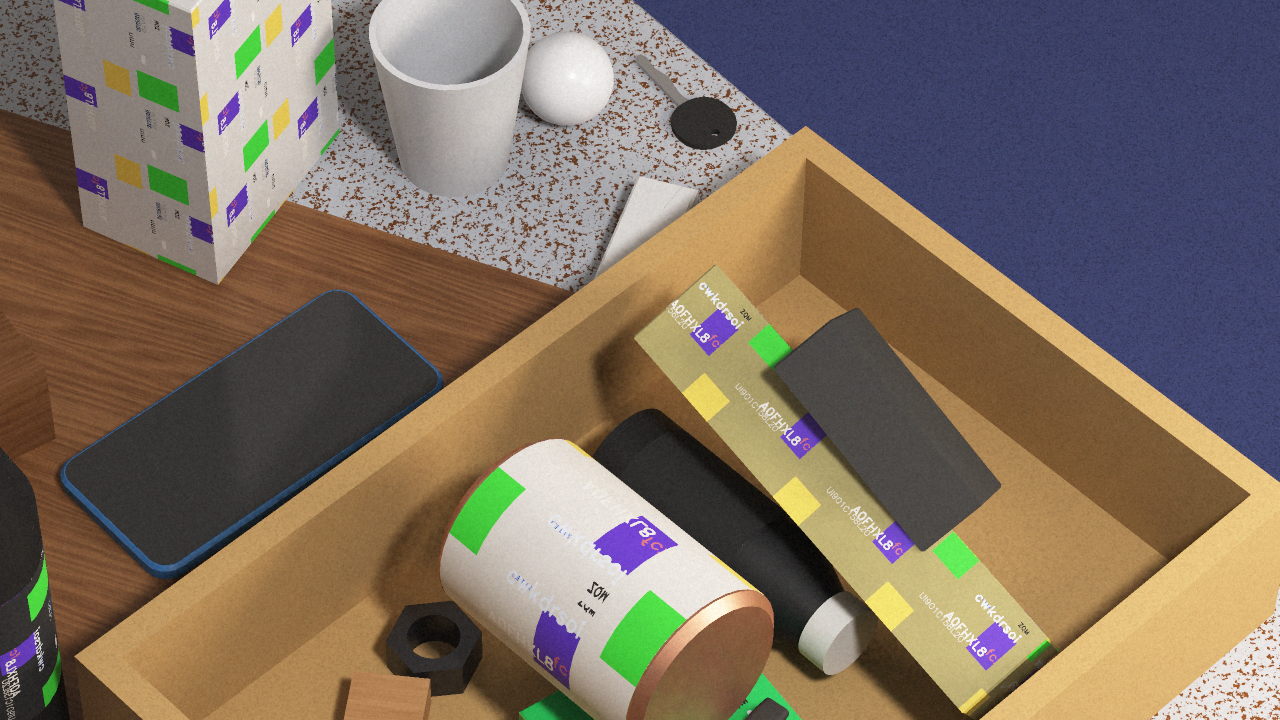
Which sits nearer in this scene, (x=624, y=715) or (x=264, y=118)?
(x=624, y=715)

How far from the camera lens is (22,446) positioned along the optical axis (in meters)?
1.806

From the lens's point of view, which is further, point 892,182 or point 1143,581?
point 892,182

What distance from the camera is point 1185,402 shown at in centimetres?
275.9

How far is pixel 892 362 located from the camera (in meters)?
1.728

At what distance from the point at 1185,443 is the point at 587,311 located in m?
0.237

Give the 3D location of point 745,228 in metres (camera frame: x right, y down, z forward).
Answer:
(0.042, -0.053, 1.811)

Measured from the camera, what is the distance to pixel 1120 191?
286.7cm

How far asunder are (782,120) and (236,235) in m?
1.077

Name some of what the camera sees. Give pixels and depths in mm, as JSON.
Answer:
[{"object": "phone", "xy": [249, 433], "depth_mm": 1806}, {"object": "box", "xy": [888, 427], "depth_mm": 1682}]

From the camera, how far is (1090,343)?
1.753m

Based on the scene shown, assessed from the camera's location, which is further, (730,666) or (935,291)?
(935,291)

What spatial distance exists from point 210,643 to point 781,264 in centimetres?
30.5

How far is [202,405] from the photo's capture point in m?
1.815

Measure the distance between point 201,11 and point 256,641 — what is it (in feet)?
0.801

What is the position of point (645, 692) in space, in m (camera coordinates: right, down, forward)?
(0.002, 0.119, 1.617)

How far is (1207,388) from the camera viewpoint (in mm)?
2766

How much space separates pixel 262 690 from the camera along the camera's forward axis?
173.3 cm
